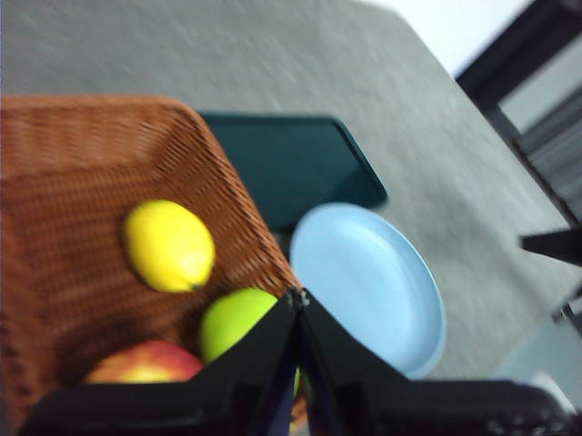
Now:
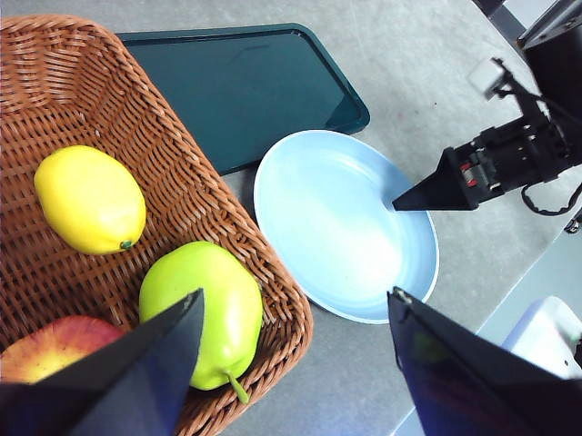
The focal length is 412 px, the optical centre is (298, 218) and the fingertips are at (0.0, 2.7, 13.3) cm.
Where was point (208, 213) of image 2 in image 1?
[259, 267]
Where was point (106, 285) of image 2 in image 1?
[167, 319]
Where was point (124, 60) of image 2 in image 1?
[206, 137]
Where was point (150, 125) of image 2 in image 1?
[220, 190]
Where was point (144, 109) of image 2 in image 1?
[217, 177]
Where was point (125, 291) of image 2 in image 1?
[183, 325]
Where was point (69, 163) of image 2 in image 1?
[160, 215]
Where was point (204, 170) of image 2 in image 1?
[261, 231]
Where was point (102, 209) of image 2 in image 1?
[182, 255]
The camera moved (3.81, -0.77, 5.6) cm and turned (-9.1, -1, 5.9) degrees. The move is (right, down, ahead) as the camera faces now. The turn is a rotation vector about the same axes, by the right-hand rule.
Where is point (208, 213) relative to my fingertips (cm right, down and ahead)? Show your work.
Same point in image 1: (259, 267)
Lens distortion: small
With the camera's turn undone = (259, 267) rotated by (9.1, 1, -5.9) degrees = (268, 205)
Parallax in x = 268 - 208 = 60 px
Pixels from centre = 268 - 298 = -30 px
Depth = (focal length × move right - pixels from centre × move ahead) / parallax = (412 × 3.81 - (-30) × 5.6) / 60 = (1569.72 - (-168)) / 60 = 1737.72 / 60 = 29.0 cm
Right of the camera = (x - centre x) × depth / focal length = (208 - 298) × 29.0 / 412 = -6.3 cm
Down from the camera = (y - centre y) × depth / focal length = (213 - 218) × 29.0 / 412 = -0.4 cm
From the fingertips = (right, down, depth) - fingertips = (-6.3, -0.4, 29.0) - (0.0, 2.7, 13.3) = (-6.3, -3.1, 15.7) cm
Between the fingers? no
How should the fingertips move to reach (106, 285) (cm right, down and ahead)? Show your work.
Same point in image 1: (167, 319)
Lens distortion: small
With the camera's turn undone = (167, 319) rotated by (9.1, 1, -5.9) degrees = (186, 263)
Parallax in x = 186 - 106 = 80 px
Pixels from centre = 186 - 298 = -112 px
Depth = (focal length × move right - pixels from centre × move ahead) / parallax = (412 × 3.81 - (-112) × 5.6) / 80 = (1569.72 - (-627.2)) / 80 = 2196.92 / 80 = 27.5 cm
Right of the camera = (x - centre x) × depth / focal length = (106 - 298) × 27.5 / 412 = -12.8 cm
Down from the camera = (y - centre y) × depth / focal length = (285 - 218) × 27.5 / 412 = 4.5 cm
From the fingertips = (right, down, depth) - fingertips = (-12.8, 4.5, 27.5) - (0.0, 2.7, 13.3) = (-12.8, 1.8, 14.2) cm
Between the fingers? no
